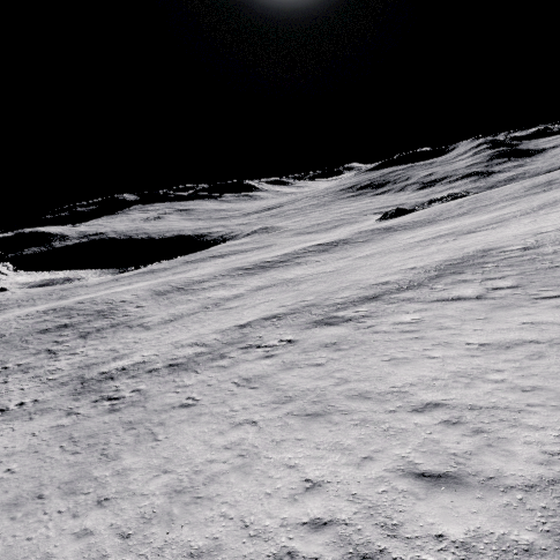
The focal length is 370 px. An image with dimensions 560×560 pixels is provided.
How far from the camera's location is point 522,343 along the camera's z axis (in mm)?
11842

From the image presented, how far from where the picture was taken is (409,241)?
43.4 metres

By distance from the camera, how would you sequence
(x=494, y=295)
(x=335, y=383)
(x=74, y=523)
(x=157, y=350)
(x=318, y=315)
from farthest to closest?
1. (x=157, y=350)
2. (x=318, y=315)
3. (x=494, y=295)
4. (x=335, y=383)
5. (x=74, y=523)

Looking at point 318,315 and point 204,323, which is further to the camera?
point 204,323

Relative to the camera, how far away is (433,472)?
733cm

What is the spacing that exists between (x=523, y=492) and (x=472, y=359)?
5702 mm

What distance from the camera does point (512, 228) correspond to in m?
31.6

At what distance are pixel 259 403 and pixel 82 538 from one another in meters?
6.13

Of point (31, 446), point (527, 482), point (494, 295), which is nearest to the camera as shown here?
point (527, 482)

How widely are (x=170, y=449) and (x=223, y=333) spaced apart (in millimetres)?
12730

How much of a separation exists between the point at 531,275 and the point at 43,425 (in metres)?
24.4

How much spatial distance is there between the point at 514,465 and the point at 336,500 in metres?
3.55

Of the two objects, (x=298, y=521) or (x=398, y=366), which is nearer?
(x=298, y=521)

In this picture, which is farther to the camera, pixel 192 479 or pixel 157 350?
pixel 157 350

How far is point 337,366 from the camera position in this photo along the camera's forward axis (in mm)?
13749

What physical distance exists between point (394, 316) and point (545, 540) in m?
12.4

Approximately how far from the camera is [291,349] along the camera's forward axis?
55.8 feet

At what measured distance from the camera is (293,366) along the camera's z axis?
14.9 m

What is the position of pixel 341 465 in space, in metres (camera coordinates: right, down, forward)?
(1.42, 4.36, 8.26)

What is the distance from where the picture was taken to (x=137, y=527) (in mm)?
8005

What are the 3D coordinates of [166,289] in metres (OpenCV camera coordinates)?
(-15.15, 1.48, 49.21)

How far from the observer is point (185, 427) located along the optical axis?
1219 centimetres

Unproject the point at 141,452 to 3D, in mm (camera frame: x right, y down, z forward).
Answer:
(-4479, 5590, 11408)
